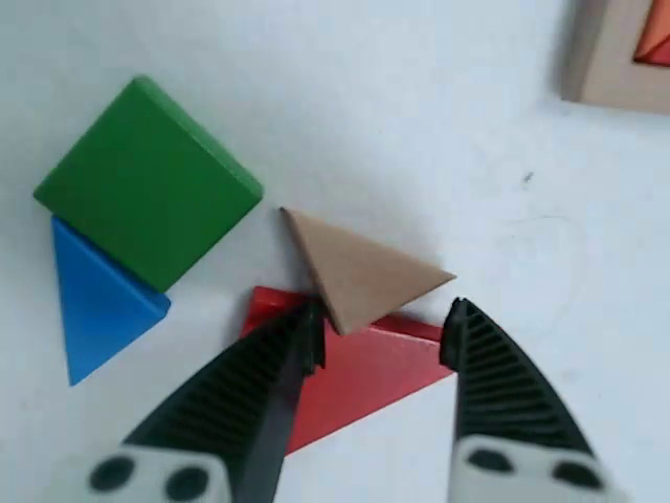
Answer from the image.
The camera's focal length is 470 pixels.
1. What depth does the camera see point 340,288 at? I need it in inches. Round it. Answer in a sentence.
The range from the camera to point 340,288 is 5 in.
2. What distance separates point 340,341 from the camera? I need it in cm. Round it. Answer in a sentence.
Seen from the camera, point 340,341 lies at a depth of 14 cm.
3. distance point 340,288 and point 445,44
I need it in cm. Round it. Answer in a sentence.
Point 445,44 lies at a distance from point 340,288 of about 7 cm.
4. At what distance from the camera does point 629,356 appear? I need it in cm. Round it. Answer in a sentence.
The estimated depth of point 629,356 from the camera is 17 cm.
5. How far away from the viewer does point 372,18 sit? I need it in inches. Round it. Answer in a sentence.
In this image, the depth of point 372,18 is roughly 4 in.
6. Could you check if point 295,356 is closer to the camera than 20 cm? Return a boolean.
True
